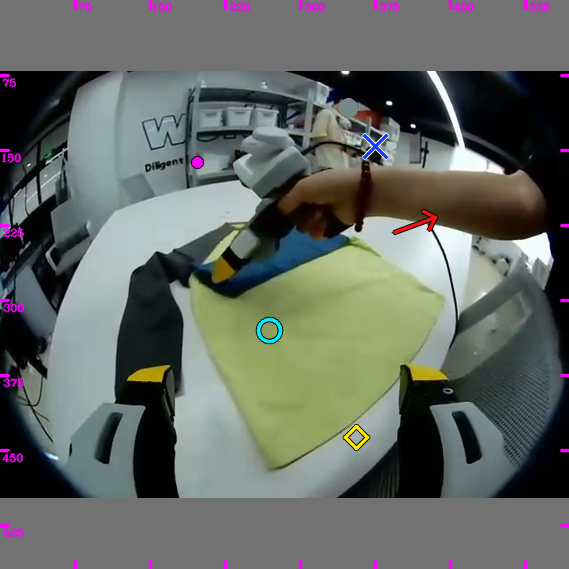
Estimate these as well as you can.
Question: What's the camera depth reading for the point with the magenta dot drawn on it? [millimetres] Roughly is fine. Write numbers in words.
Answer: one thousand five hundred fifty-five millimetres

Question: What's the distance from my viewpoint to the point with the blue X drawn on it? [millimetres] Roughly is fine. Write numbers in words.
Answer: two thousand nine hundred one millimetres

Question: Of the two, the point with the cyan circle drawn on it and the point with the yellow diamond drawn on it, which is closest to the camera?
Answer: the point with the yellow diamond drawn on it

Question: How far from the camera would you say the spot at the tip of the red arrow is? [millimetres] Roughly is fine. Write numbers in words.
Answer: one hundred thirty-five millimetres

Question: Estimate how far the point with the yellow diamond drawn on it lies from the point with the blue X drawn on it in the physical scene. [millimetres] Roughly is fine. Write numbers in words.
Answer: four thousand five hundred thirty millimetres

